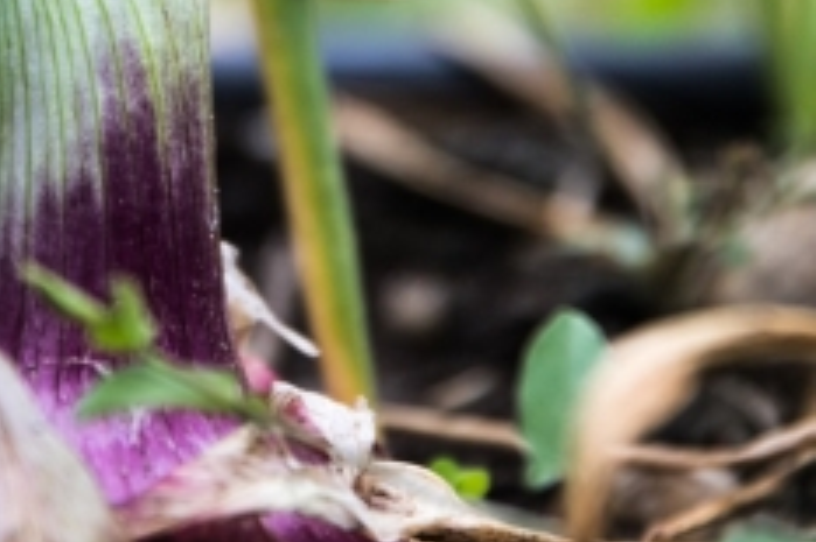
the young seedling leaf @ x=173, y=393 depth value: 10.6 inches.
